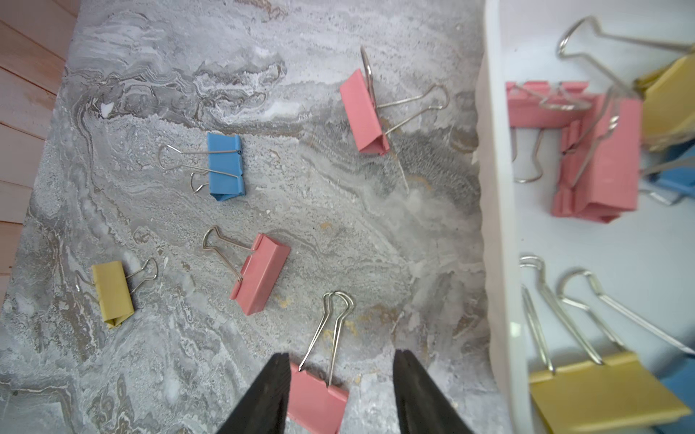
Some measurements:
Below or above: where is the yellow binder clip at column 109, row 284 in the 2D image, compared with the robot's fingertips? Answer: above
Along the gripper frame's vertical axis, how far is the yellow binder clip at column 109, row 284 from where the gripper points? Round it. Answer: down: 5 cm
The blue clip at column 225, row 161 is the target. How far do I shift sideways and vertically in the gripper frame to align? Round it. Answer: left: 9 cm, up: 4 cm
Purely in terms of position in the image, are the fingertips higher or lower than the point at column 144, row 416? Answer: higher
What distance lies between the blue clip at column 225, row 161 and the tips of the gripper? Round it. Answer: about 17 cm
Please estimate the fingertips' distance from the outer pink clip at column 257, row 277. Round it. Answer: about 10 cm
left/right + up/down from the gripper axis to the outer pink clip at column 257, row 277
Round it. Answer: left: 6 cm, down: 2 cm
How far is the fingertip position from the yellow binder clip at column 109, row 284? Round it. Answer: about 23 cm
